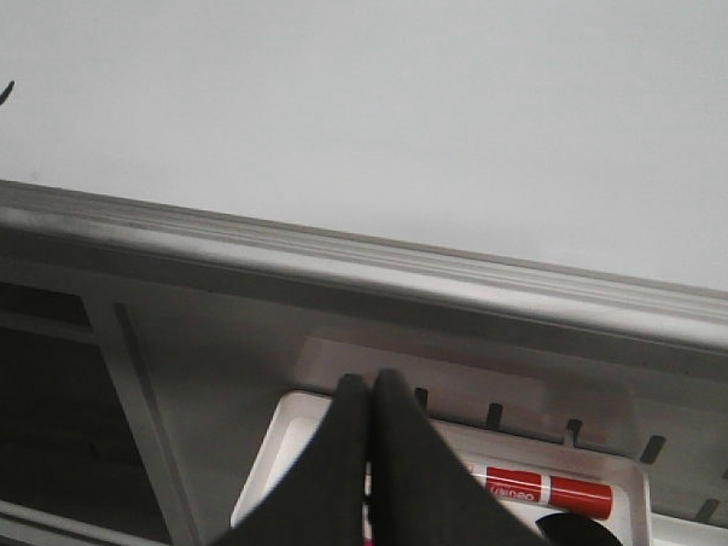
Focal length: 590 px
Check whether the small white tray at 287,443 lies at a greater depth than pixel 254,523.
Yes.

Tell me which of pixel 28,110 and pixel 297,394 sits nearer to the lens. Tell me briefly.
Pixel 28,110 is closer.

How far away from the viewer does pixel 114,309 sit? Tell me briefly.
0.309 m from the camera.

